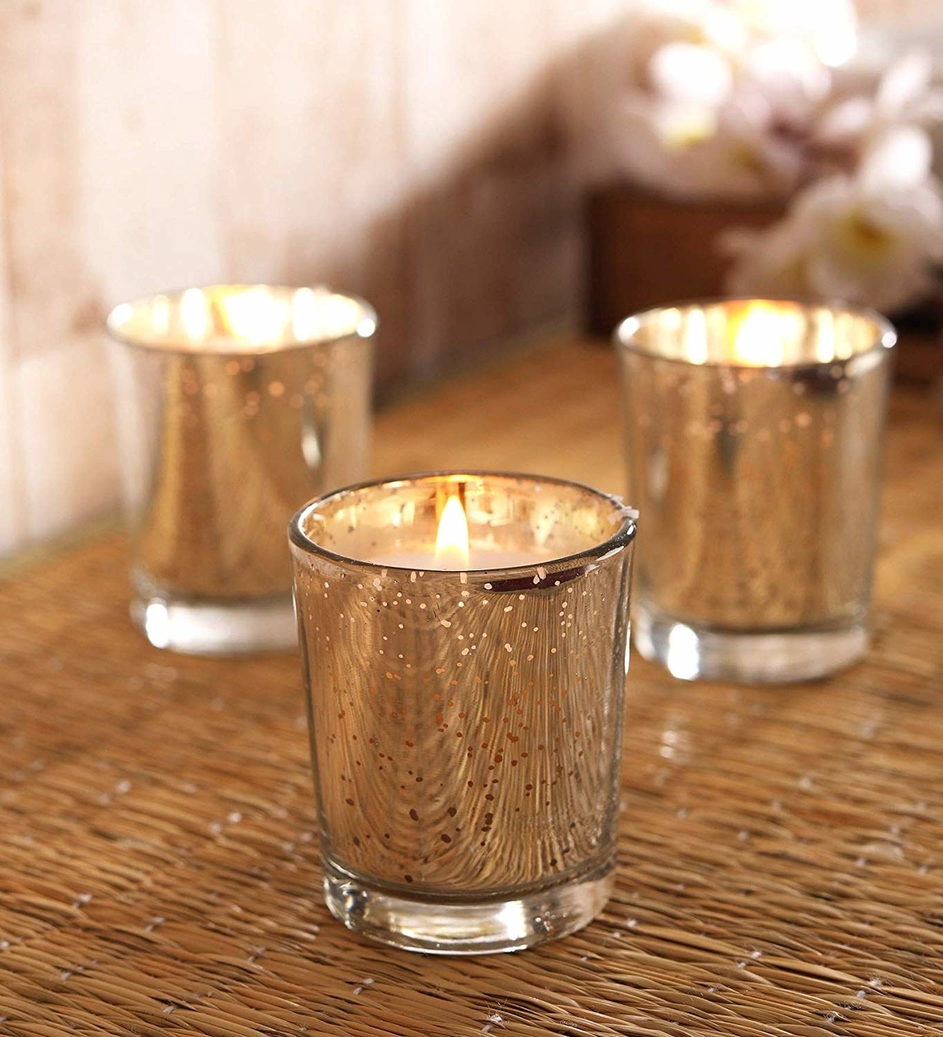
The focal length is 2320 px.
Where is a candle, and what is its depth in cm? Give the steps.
Pixel: (464, 701)
Edges: (460, 473), (468, 950)
Size in pixels = sqrt((468 - 460)^2 + (950 - 473)^2) = 477 px
True size: about 7.5 cm
Depth = focal length * true size / size in pixels = 2320 * 7.5 / 477 = 36.5 cm
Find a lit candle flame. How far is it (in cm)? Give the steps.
Pixel: (452, 536)
Edges: (451, 568), (453, 493)
Size in pixels = sqrt((453 - 451)^2 + (568 - 493)^2) = 75 px
True size: about 1.3 cm
Depth = focal length * true size / size in pixels = 2320 * 1.3 / 75 = 40.2 cm
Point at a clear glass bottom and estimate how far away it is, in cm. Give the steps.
Pixel: (464, 916)
Edges: (332, 914), (604, 905)
Size in pixels = sqrt((604 - 332)^2 + (914 - 905)^2) = 272 px
True size: about 4.4 cm
Depth = focal length * true size / size in pixels = 2320 * 4.4 / 272 = 37.5 cm
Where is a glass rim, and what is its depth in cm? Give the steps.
Pixel: (413, 478)
Edges: (288, 522), (637, 518)
Size in pixels = sqrt((637 - 288)^2 + (522 - 518)^2) = 349 px
True size: about 5.5 cm
Depth = focal length * true size / size in pixels = 2320 * 5.5 / 349 = 36.6 cm
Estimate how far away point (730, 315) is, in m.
0.502
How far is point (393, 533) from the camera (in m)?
0.394
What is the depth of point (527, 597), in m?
0.354
